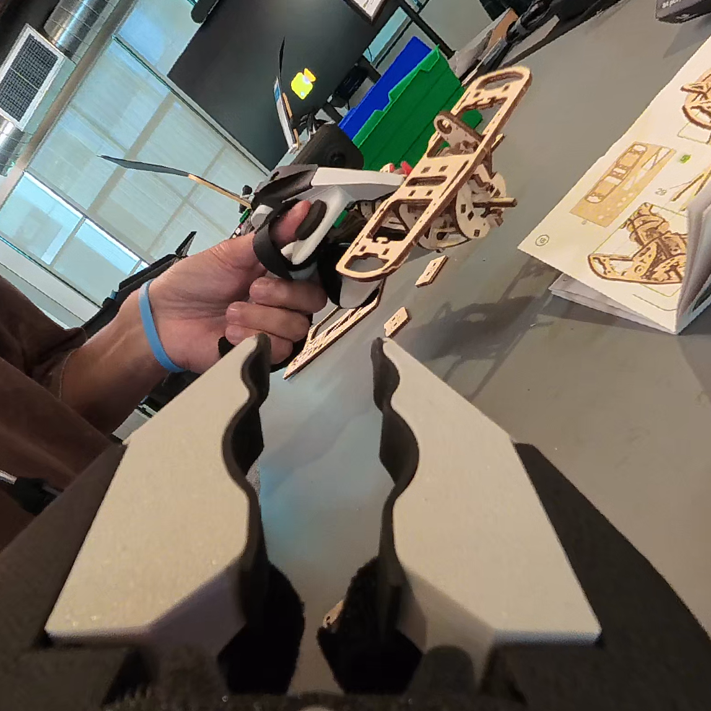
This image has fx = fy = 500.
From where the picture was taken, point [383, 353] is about 0.127 meters away.
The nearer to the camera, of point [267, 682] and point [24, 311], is point [267, 682].
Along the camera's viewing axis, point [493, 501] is 0.081 meters out.
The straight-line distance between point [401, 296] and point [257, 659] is 0.333 meters.
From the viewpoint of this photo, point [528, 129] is 0.507 meters away.
